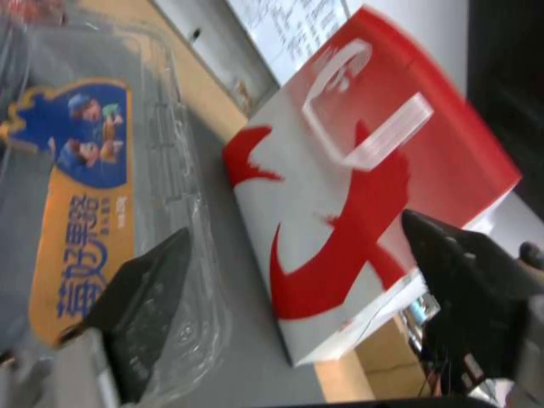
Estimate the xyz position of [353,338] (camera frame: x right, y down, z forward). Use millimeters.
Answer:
(120, 145, 402)

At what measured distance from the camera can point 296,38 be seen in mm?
2748

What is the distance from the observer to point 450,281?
9.3 centimetres

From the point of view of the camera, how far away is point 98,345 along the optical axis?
0.218ft

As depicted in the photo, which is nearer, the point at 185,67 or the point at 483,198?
the point at 483,198

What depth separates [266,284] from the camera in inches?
14.87

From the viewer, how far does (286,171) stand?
38.7 centimetres

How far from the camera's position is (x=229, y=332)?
0.886 feet

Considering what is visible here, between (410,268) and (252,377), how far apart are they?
18.5 cm

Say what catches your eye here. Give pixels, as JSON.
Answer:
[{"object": "takeout container lid", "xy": [108, 170]}]

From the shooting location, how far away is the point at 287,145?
0.397m

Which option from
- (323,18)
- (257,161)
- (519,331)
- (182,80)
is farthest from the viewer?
(323,18)

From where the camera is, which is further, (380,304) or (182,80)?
(182,80)

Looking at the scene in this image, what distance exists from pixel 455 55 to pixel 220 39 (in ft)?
9.246

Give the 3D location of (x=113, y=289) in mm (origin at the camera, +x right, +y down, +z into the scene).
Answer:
(-48, 19, 83)

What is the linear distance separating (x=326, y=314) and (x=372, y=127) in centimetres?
17.5

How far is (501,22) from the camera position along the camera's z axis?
3.187 metres

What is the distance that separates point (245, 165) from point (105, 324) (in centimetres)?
37.4
